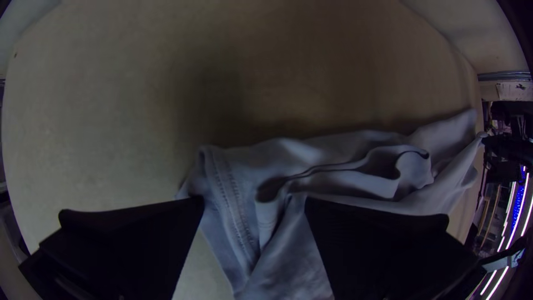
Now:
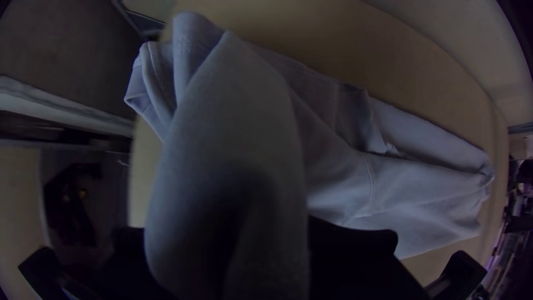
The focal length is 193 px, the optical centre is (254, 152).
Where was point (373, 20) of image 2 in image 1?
out of view
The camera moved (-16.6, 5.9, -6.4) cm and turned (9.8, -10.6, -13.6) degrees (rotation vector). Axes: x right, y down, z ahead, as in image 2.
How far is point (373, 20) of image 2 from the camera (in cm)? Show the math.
In image 1: out of view, so can't triangulate
Depth by eye ≈ 19.1 cm
